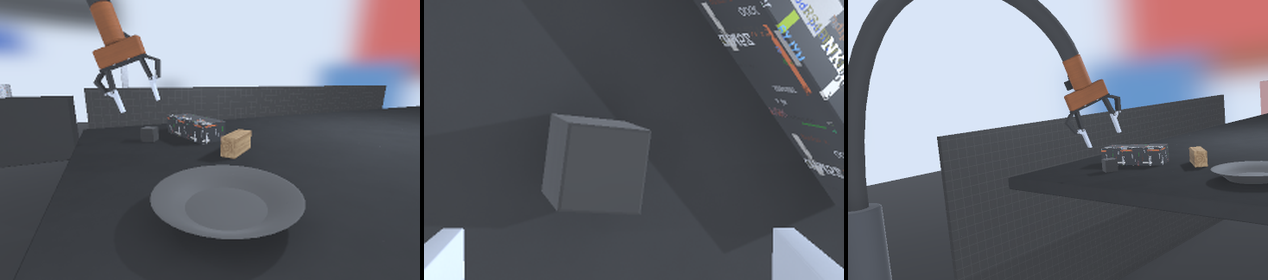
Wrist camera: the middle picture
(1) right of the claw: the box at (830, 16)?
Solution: yes
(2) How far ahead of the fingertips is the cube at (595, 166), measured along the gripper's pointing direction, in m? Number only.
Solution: 0.050
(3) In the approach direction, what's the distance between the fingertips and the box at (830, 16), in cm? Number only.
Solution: 6.2
